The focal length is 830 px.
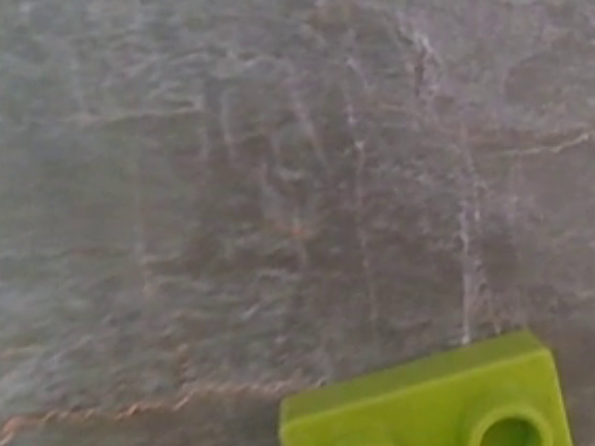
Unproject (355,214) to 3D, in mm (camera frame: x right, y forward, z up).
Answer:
(7, 96, 1)

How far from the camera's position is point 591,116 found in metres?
0.095

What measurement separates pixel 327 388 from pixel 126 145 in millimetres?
35

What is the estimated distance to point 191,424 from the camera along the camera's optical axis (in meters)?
0.099

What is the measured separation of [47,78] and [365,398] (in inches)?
1.90

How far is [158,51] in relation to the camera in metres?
0.094

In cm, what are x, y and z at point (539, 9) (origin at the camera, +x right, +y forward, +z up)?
(2.8, 9.3, 2.4)

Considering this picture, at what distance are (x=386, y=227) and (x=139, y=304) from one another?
0.030m

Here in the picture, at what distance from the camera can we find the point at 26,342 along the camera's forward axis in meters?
0.098

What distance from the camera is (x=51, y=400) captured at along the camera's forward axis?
99 millimetres

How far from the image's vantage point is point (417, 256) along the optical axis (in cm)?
9.7

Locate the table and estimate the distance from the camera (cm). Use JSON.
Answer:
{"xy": [191, 126], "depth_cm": 9.5}

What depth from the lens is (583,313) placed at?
0.319 feet

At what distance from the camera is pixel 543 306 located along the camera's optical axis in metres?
0.097

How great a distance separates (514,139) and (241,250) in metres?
0.034
